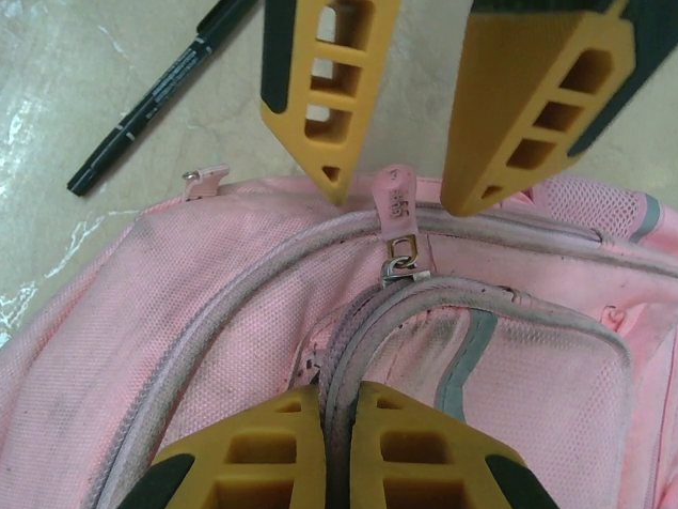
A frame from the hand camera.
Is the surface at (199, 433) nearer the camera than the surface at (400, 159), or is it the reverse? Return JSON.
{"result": "surface at (199, 433)"}
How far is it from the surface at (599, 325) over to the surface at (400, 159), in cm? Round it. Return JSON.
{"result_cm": 15}
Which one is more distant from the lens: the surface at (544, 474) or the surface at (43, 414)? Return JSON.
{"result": "surface at (544, 474)"}
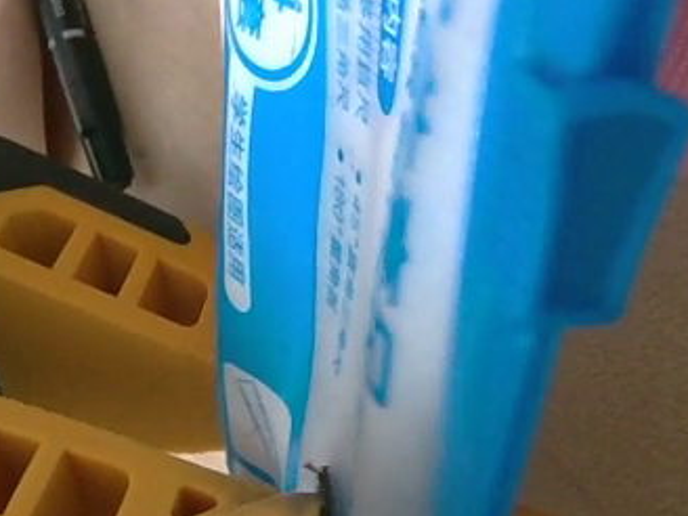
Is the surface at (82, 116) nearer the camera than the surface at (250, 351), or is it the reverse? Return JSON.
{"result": "surface at (250, 351)"}
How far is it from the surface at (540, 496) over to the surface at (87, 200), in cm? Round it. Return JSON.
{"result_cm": 9}
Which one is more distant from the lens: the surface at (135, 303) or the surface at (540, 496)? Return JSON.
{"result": "surface at (135, 303)"}
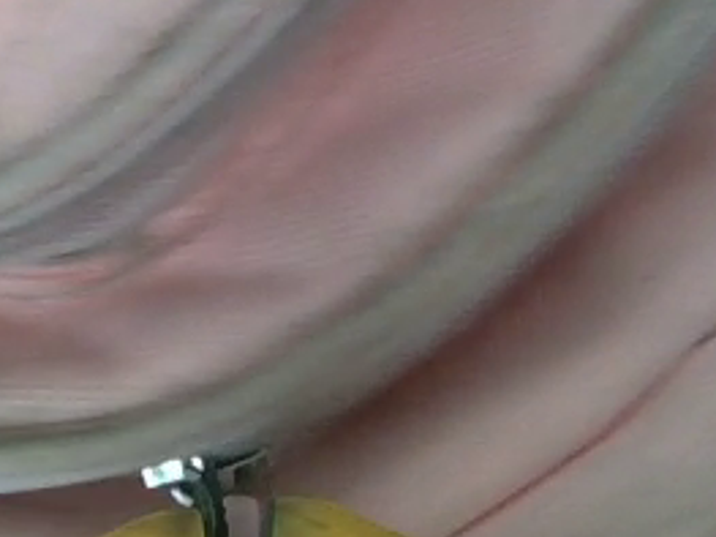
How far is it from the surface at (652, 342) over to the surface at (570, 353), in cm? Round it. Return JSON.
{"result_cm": 1}
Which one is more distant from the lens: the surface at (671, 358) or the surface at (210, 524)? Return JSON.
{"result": "surface at (671, 358)"}
